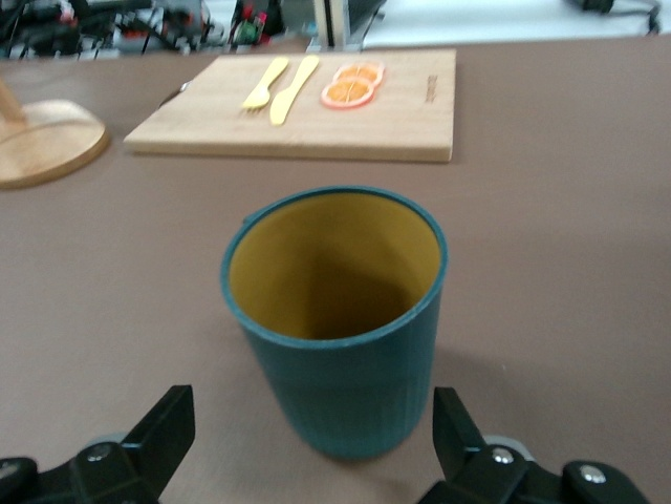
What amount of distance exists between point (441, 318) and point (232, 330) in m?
0.126

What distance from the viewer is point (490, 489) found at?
0.092m

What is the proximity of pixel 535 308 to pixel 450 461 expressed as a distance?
0.141m

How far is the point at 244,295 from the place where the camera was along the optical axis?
6.16 inches

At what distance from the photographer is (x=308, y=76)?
0.483 m

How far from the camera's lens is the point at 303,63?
50.7cm

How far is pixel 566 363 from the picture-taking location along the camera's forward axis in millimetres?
209

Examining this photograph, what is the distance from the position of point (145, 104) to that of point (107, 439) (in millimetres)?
456

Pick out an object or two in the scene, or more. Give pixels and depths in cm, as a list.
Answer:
- cup (341, 347): 11.9 cm

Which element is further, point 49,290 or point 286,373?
point 49,290

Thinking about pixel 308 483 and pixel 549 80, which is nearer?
pixel 308 483

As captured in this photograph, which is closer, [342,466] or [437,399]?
[437,399]

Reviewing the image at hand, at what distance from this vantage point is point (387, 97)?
42.4 centimetres

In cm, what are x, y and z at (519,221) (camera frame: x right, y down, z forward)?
(13.0, -2.6, 29.2)

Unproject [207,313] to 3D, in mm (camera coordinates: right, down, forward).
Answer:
(-84, 36, 258)

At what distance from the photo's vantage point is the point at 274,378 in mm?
146

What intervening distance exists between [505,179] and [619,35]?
0.409 m

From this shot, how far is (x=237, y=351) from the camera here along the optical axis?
235 millimetres
